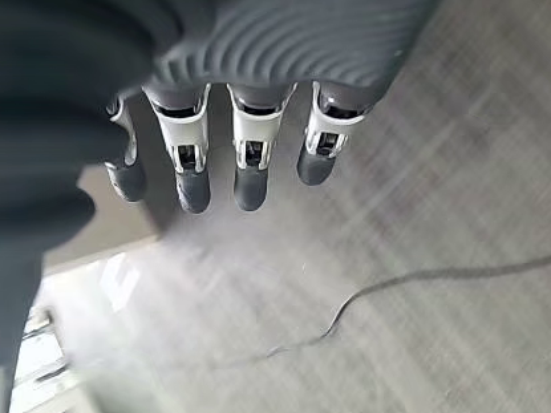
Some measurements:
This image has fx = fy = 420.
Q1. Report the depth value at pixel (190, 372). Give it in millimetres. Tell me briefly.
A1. The camera is 1417 mm from pixel (190, 372).

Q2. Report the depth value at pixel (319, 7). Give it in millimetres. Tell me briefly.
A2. The camera is 76 mm from pixel (319, 7).

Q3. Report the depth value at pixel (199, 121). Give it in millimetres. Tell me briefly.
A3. The camera is 146 mm from pixel (199, 121).

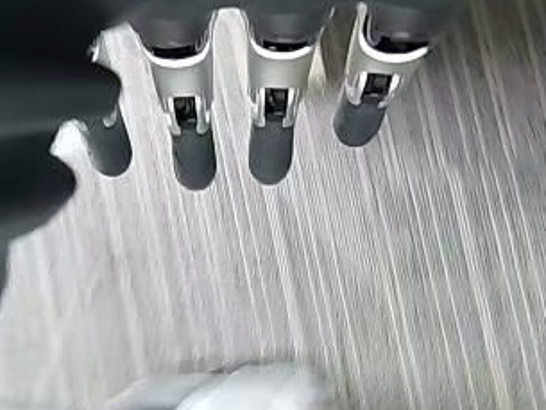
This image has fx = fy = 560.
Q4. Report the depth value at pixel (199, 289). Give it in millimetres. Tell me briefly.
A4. The camera is 683 mm from pixel (199, 289).

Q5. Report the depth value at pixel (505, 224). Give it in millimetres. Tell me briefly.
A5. The camera is 643 mm from pixel (505, 224).

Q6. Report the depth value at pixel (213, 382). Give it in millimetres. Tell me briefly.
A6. The camera is 666 mm from pixel (213, 382).

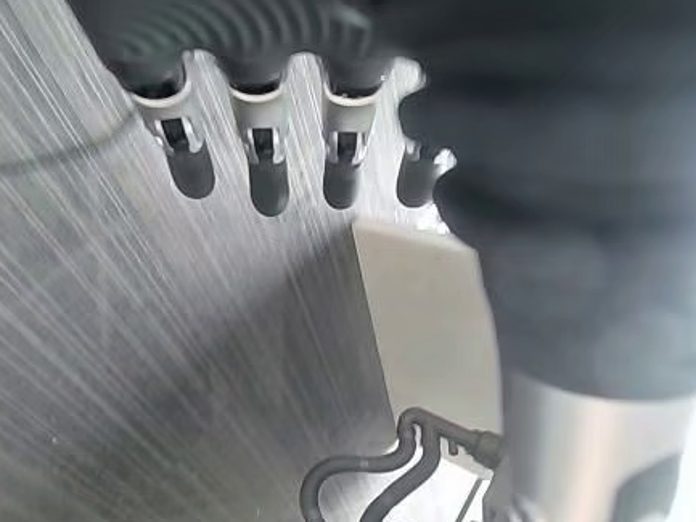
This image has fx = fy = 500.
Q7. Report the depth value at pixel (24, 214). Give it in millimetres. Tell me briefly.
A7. The camera is 670 mm from pixel (24, 214).

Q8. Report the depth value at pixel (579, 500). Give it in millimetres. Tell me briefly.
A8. The camera is 67 mm from pixel (579, 500).

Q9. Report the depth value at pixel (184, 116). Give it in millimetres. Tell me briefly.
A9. The camera is 146 mm from pixel (184, 116).

